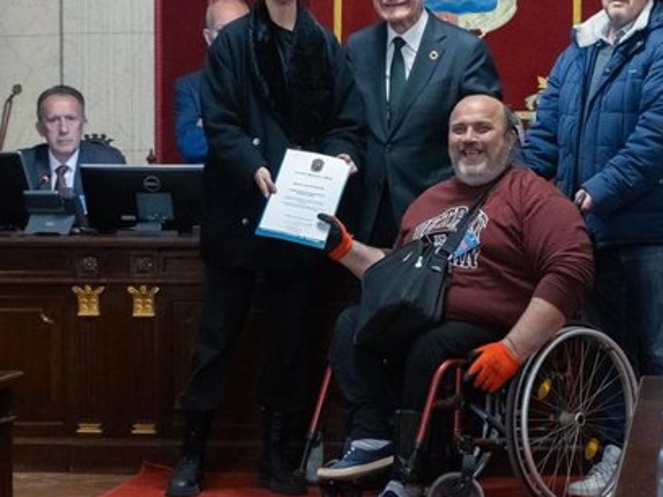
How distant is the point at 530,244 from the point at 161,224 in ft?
5.56

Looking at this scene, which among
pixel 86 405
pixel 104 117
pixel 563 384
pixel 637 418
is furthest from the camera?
pixel 104 117

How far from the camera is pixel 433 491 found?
4.43 m

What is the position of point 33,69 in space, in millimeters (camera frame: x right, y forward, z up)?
(-1446, 8048, 872)

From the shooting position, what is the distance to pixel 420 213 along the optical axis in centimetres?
473

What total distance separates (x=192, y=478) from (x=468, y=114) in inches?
55.6

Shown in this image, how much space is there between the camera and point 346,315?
15.4 feet

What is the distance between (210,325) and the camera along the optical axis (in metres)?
5.04

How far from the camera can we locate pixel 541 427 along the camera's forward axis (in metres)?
4.72

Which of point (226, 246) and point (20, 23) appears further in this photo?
point (20, 23)

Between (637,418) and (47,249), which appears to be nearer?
(637,418)

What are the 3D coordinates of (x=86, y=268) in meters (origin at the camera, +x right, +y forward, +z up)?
(-0.84, 5.68, -0.07)

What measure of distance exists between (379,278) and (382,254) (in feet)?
1.06

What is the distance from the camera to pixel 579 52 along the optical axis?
5.05 m

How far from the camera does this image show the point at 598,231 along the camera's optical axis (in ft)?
15.9

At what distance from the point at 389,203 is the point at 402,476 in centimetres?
96

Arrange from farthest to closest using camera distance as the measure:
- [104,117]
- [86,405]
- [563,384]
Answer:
[104,117] → [86,405] → [563,384]

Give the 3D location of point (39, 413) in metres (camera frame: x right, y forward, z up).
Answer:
(-1.00, 5.70, -0.56)

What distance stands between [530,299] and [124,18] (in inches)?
157

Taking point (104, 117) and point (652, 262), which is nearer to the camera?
point (652, 262)

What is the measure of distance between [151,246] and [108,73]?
2.56m

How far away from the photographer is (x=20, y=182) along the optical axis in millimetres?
5904

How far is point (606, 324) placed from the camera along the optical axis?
16.2 ft
